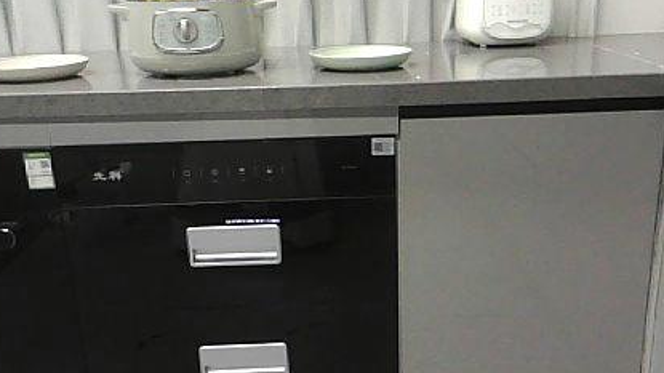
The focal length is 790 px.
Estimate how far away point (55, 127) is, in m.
1.322
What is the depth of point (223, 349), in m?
1.484
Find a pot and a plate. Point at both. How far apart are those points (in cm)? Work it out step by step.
Pot: pixel (205, 34), depth ~ 136.1 cm
Plate: pixel (16, 66), depth ~ 145.6 cm
Difference in the image plane ~ 36.8 cm
Depth difference = 145.6 - 136.1 = 9.5 cm
Total distance = sqrt(difference in the image plane**2 + depth difference**2) = sqrt(36.8**2 + 9.5**2) = 38.0 cm
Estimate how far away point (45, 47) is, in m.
1.886
